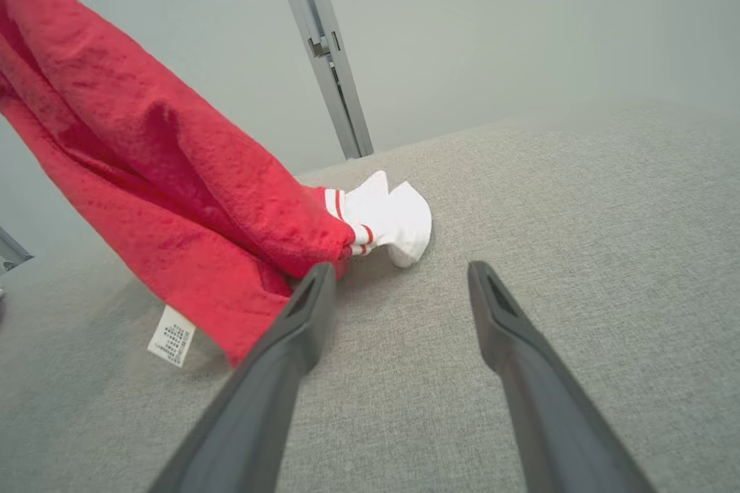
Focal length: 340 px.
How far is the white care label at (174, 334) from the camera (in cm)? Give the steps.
True size ≈ 2.9 cm
Edges: (163, 359), (183, 315)
Size in pixels = √((183 − 163)² + (359 − 315)²) = 48 px
Distance from the camera = focal length × true size / size in pixels = 340 × 2.9 / 48 = 20.5 cm
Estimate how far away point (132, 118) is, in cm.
18.2
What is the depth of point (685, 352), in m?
0.166
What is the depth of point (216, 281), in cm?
20.7
